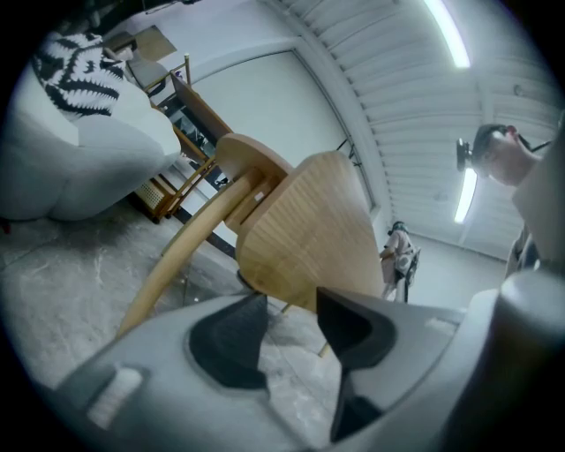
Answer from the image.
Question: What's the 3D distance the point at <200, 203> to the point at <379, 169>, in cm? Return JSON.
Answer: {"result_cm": 306.0}

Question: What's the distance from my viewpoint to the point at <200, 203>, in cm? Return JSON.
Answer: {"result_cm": 101.0}

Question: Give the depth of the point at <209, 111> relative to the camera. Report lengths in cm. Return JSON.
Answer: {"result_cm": 57.7}

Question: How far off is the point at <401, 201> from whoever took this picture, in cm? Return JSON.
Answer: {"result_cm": 265.6}

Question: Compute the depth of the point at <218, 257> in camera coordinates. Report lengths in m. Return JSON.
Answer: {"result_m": 0.912}

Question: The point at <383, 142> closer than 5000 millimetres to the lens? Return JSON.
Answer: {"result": true}

